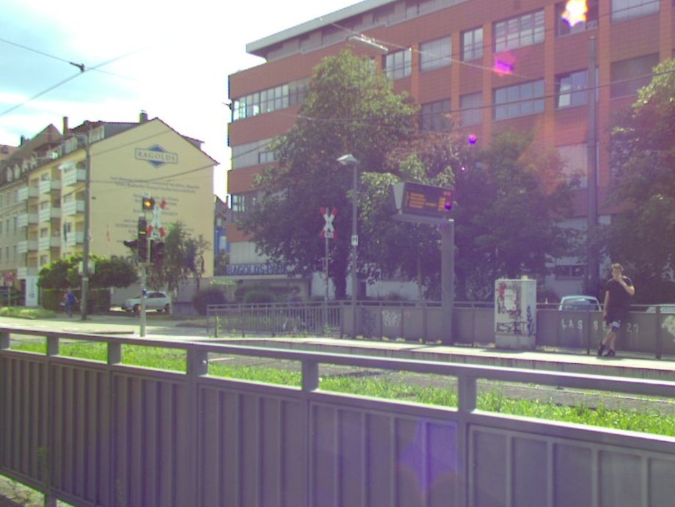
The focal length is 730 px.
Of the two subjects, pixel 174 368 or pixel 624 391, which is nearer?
pixel 624 391

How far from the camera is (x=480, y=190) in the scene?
3080 centimetres

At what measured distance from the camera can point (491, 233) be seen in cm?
3256

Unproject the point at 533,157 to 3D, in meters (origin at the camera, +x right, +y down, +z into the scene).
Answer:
(8.17, -3.89, 29.85)

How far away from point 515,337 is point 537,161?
15.8 metres

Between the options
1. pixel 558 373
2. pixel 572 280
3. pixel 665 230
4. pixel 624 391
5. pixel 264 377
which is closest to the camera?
pixel 624 391

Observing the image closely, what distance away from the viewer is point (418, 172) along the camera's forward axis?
88.2ft

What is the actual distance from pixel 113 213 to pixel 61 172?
19.8 feet

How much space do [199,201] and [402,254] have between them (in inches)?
2030

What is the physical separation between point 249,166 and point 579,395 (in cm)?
5703

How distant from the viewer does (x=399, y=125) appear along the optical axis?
121ft

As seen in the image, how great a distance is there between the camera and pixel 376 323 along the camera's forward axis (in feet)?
59.6

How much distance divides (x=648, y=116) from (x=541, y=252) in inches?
250

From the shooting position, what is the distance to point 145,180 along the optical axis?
7298 centimetres

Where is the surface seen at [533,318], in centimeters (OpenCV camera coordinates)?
(404, 129, 1469)

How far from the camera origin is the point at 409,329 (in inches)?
683

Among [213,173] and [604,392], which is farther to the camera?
[213,173]

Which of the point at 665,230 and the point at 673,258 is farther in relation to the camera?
the point at 673,258

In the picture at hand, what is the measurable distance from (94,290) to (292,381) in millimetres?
43358

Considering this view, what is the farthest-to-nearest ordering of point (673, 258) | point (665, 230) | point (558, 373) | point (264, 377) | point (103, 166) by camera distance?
1. point (103, 166)
2. point (673, 258)
3. point (665, 230)
4. point (264, 377)
5. point (558, 373)

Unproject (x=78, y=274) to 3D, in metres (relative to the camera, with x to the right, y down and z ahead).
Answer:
(-17.67, 1.46, 52.57)

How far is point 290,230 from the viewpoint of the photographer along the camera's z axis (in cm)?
3646

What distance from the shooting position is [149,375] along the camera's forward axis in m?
13.8
